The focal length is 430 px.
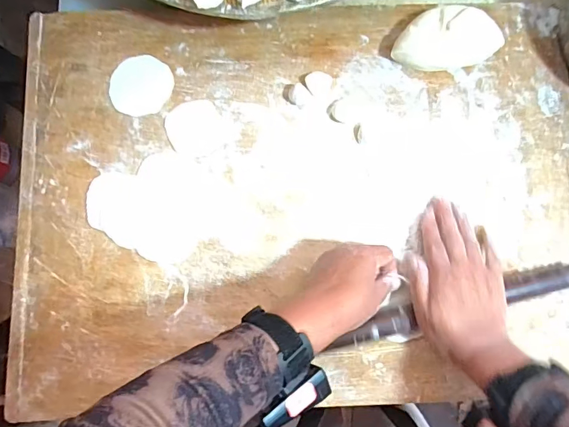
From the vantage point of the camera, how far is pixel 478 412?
1.331ft

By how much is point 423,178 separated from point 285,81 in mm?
210

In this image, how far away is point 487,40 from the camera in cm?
51.6

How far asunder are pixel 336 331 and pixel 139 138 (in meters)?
0.336

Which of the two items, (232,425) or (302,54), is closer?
(232,425)

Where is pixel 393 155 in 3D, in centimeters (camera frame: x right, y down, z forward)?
(13.5, -7.1, 52.7)

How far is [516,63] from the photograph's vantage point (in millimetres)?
534

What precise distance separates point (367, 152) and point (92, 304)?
368 millimetres

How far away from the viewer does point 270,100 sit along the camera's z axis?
0.542m

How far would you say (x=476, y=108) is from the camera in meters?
0.530

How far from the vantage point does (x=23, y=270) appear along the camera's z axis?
52.4 centimetres

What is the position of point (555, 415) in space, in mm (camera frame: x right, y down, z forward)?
(217, 161, 334)

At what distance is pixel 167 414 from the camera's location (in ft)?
0.944

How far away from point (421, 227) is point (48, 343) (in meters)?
0.443

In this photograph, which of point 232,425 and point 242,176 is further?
point 242,176

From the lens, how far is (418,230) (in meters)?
0.499

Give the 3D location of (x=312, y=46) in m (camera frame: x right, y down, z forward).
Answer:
(0.036, -0.212, 0.550)

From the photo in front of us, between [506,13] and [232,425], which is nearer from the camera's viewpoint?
[232,425]

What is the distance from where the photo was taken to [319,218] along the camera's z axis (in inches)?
20.36

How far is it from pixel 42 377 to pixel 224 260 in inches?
9.27

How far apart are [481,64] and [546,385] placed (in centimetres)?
38.3
